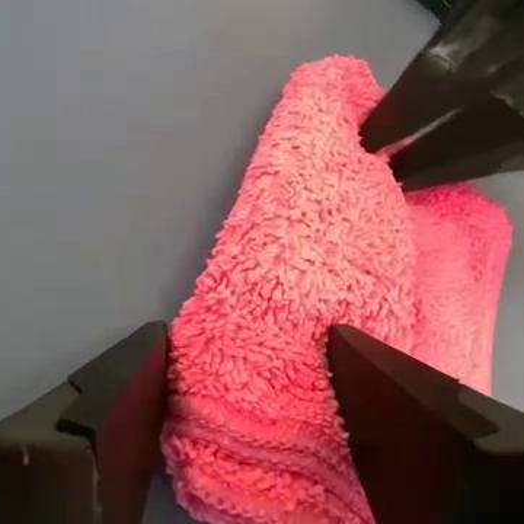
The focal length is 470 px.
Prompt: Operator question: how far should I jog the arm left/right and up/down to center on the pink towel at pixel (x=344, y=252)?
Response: 1.0 inches to the right / 0.6 inches up

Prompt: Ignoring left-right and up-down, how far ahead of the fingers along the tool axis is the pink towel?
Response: Roughly 0.7 inches

